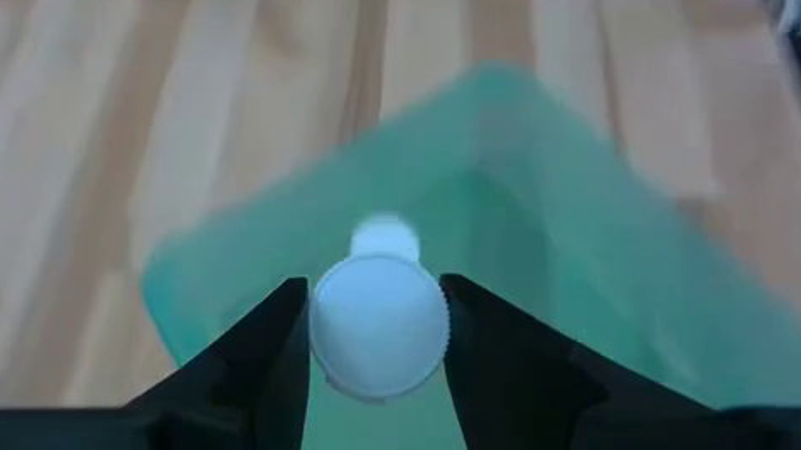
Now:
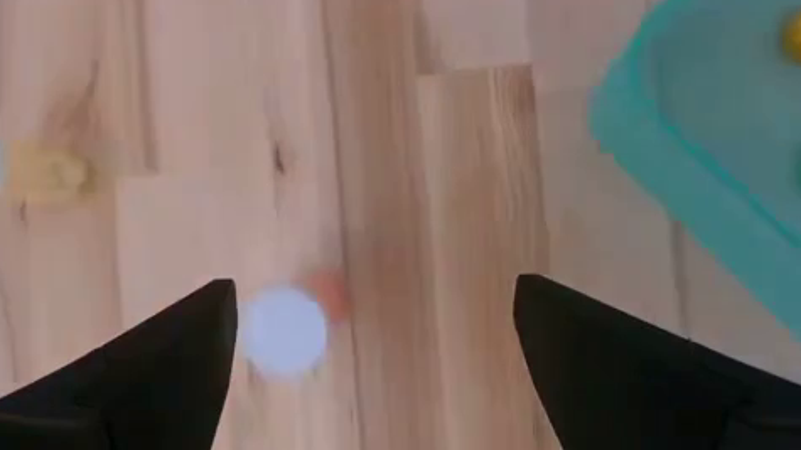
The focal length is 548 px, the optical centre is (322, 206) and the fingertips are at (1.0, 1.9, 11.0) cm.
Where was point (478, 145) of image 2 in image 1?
[129, 333]
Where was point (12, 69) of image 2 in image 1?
out of view
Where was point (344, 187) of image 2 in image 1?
[21, 344]
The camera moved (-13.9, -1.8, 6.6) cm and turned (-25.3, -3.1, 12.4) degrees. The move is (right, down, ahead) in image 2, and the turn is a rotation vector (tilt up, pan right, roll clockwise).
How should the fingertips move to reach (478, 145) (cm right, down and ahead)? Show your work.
Match in image 1: (129, 333)
Lens distortion: small
With the camera's turn undone = (129, 333) rotated by (25.3, 3.1, -12.4) degrees = (170, 123)
Parallax in x = 170 − 478 = -308 px
Pixels from centre = 170 − 322 = -152 px
Depth = (focal length × move right − pixels from centre × move ahead) / parallax = (548 × (-13.9) − (-152) × 6.6) / (-308) = (-7617.2 − (-1003.2)) / (-308) = -6614 / (-308) = 21.5 cm
Right of the camera = (x − centre x) × depth / focal length = (478 − 322) × 21.5 / 548 = 6.1 cm
Down from the camera = (y − centre y) × depth / focal length = (145 − 206) × 21.5 / 548 = -2.4 cm
Offset = (right, down, depth) − fingertips = (6.1, -2.4, 21.5) − (1.0, 1.9, 11.0) = (5.1, -4.3, 10.5) cm
Would closing now pinch that exact spot? no
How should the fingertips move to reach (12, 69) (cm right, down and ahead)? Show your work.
Match in image 1: out of view, so can't triangulate
Depth ≈ 24.6 cm
Right of the camera ≈ -14.1 cm
Down from the camera ≈ -6.2 cm
Offset = (right, down, depth) − fingertips = (-14.1, -6.2, 24.6) − (1.0, 1.9, 11.0) = (-15.1, -8.1, 13.6) cm
Would closing now pinch that exact spot? no
